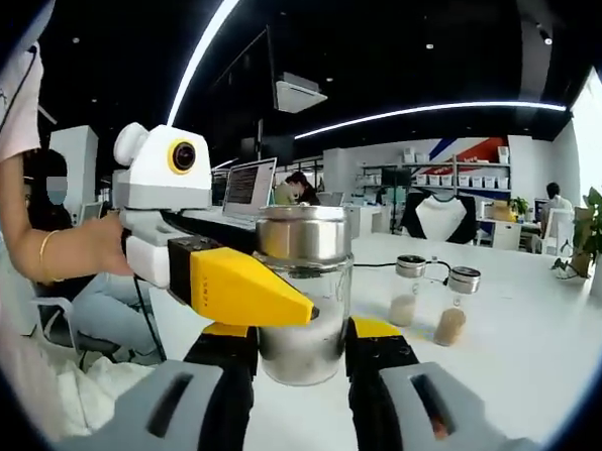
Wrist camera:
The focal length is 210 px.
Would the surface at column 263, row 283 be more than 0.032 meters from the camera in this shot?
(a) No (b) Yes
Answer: (b)
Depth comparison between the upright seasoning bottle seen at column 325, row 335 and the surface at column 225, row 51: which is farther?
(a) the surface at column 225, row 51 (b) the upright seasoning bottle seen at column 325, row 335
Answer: (a)
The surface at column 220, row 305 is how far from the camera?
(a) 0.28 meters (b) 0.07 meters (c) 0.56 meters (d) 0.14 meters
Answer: (b)
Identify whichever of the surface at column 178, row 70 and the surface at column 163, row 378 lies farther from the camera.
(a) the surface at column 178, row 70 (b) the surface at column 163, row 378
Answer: (a)
